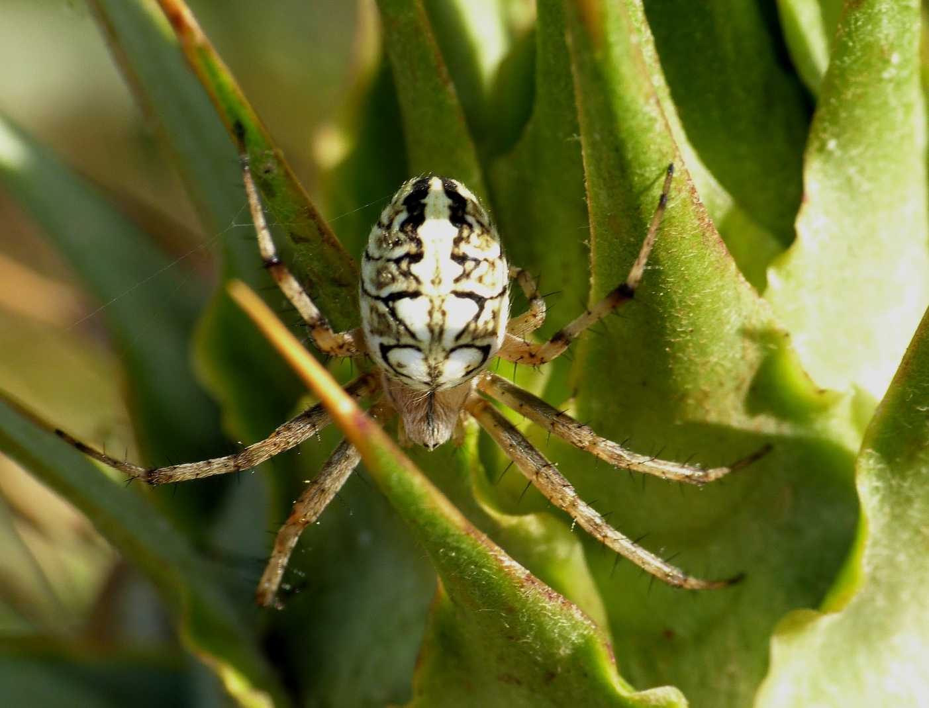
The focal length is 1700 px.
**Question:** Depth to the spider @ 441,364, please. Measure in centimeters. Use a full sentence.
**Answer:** The spider @ 441,364 has a depth from the camera of 7.1 cm.

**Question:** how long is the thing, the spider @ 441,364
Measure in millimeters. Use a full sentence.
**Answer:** Lengthwise, the spider @ 441,364 comes in at around 28 mm.

